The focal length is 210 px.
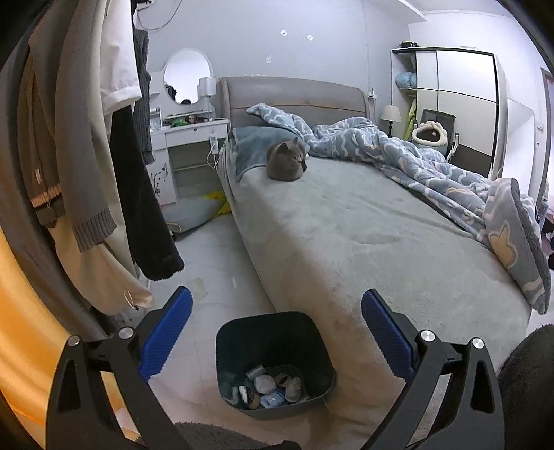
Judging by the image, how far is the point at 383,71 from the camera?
6.172 feet

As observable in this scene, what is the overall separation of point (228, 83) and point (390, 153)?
55.09 inches

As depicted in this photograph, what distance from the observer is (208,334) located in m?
0.690

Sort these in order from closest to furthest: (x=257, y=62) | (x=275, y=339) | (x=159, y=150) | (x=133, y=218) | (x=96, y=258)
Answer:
(x=96, y=258)
(x=133, y=218)
(x=275, y=339)
(x=159, y=150)
(x=257, y=62)

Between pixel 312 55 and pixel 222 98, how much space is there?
1078 millimetres

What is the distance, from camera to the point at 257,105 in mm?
1358

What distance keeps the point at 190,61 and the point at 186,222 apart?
1.402 metres

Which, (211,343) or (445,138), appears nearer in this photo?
(211,343)

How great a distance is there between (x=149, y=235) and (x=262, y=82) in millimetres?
1676

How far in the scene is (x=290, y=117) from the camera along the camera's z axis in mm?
1430

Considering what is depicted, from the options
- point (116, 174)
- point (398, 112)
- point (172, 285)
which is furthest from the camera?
point (398, 112)

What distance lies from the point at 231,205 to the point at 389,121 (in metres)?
2.266

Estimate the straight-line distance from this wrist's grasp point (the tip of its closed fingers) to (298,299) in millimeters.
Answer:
368

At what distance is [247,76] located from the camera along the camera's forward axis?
4.969 ft

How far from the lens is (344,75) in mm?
1794

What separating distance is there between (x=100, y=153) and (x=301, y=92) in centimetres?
185.0

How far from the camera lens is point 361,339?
0.271 metres

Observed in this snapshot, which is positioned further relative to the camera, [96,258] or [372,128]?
[372,128]

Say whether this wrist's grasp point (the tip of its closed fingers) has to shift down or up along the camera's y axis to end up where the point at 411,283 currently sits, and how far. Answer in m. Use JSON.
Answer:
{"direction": "down", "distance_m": 0.058}

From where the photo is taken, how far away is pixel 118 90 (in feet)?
0.902

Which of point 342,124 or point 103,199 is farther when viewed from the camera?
point 342,124

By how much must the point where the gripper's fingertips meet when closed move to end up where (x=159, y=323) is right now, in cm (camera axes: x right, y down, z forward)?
(-4.9, 0.5, -5.7)

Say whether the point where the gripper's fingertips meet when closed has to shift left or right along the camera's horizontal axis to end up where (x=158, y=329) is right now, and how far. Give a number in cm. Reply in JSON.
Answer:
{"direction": "left", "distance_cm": 4.7}

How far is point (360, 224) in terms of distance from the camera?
48.6 cm

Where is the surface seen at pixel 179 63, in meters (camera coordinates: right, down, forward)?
(-0.815, -1.417, 1.258)

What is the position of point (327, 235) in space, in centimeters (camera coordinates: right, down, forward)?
(11.8, 1.3, 46.6)

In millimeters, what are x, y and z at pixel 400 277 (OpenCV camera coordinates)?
(220, 84, 320)
